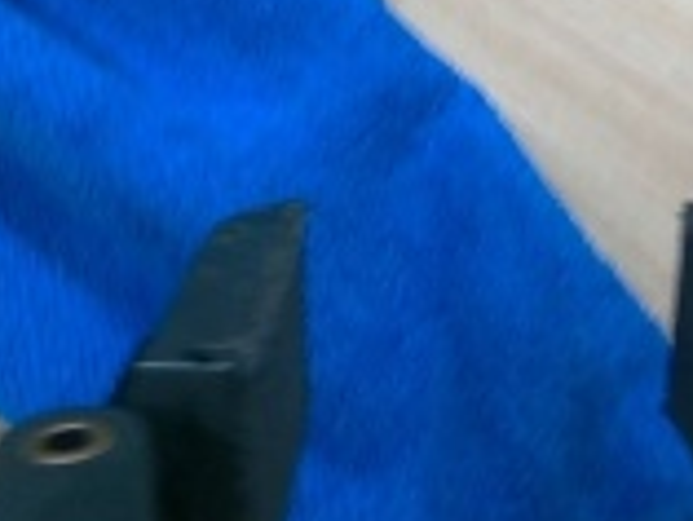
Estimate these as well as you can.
Looking at this photo, what's the depth of the surface at <403, 408> (mm)? 146 mm
Find the distance between the surface at <395, 324> and the camera. Give it in mm. 156 mm
Work out how far the surface at <55, 262> is from the camera's viewpoint. Give it in mm. 168 mm
is the surface at <19, 240> closer than 71 mm to the camera no
I'm trying to figure out if the surface at <178, 231> or the surface at <236, 426> is closer to the camera. Which? the surface at <236, 426>
camera to the surface at <81, 359> distance pls
Give it in mm. 159 mm
